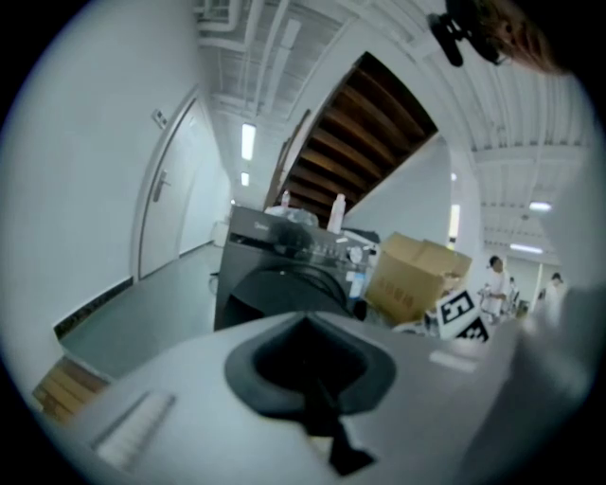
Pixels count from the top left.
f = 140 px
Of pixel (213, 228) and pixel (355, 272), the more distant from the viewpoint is pixel (213, 228).
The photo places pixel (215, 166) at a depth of two hundred thirty-four centimetres.
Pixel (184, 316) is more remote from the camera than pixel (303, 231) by thirty-six centimetres.
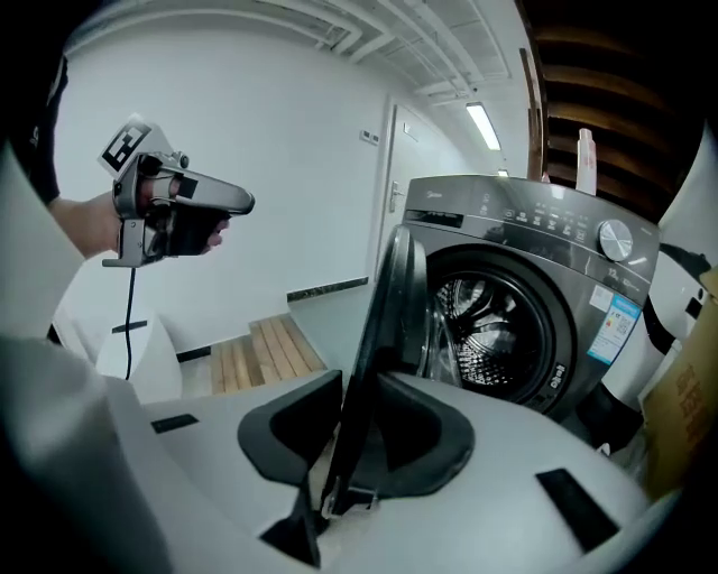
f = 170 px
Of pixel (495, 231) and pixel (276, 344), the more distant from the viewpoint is pixel (276, 344).
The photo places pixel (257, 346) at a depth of ninety-nine centimetres.
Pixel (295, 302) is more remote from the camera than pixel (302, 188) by thirty-seven centimetres.
